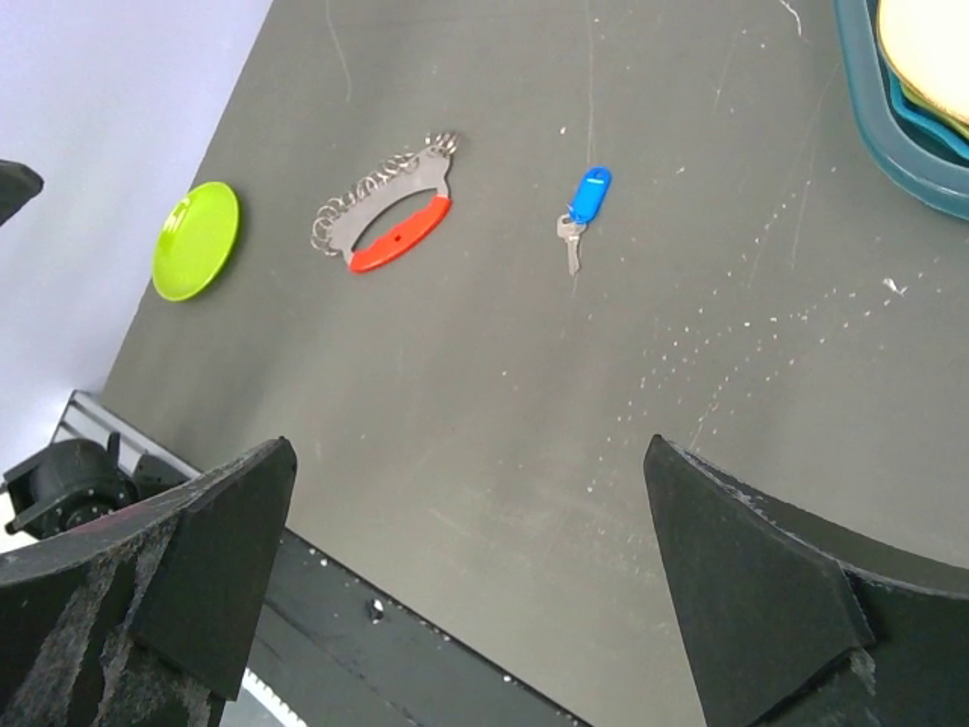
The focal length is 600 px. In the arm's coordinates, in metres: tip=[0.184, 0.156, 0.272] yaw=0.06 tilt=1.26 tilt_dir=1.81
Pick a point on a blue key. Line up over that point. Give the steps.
Blue key: at (583, 208)
Going straight down, the gripper lands at: (682, 527)
Gap right in the image ≈ -0.047 m
Gap up in the image ≈ 0.241 m
Image right, in the arm's axes = (cos(yaw), sin(yaw)) = (cos(0.06), sin(0.06)) = (0.998, 0.060)
Image up, in the arm's axes = (-sin(yaw), cos(yaw)) = (-0.060, 0.998)
Move = gap right * image right + gap up * image up = -0.047 * (0.998, 0.060) + 0.241 * (-0.060, 0.998) = (-0.061, 0.238) m
Target = tip + move = (0.184, 0.156) + (-0.061, 0.238) = (0.123, 0.394) m
Distance to move = sqrt((-0.061)^2 + 0.238^2) = 0.246 m
Lined up before moving (within 0.02 m)? 0.246 >= 0.02, so no
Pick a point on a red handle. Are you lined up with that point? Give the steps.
Red handle: at (418, 226)
Going straight down, the gripper lands at: (682, 527)
Gap right in the image ≈ -0.201 m
Gap up in the image ≈ 0.272 m
Image right, in the arm's axes = (cos(yaw), sin(yaw)) = (cos(0.06), sin(0.06)) = (0.998, 0.060)
Image up, in the arm's axes = (-sin(yaw), cos(yaw)) = (-0.060, 0.998)
Move = gap right * image right + gap up * image up = -0.201 * (0.998, 0.060) + 0.272 * (-0.060, 0.998) = (-0.217, 0.259) m
Target = tip + move = (0.184, 0.156) + (-0.217, 0.259) = (-0.033, 0.415) m
Distance to move = sqrt((-0.217)^2 + 0.259^2) = 0.338 m
Lined up (within 0.02 m)? 0.338 >= 0.02, so no
